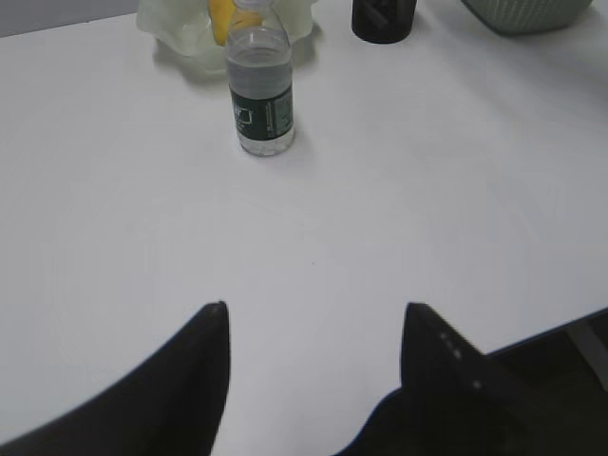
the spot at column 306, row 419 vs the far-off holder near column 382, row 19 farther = The far-off holder near column 382, row 19
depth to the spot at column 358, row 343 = 36 cm
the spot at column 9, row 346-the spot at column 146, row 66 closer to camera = The spot at column 9, row 346
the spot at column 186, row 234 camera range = 42 cm
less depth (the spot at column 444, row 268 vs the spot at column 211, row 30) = The spot at column 444, row 268
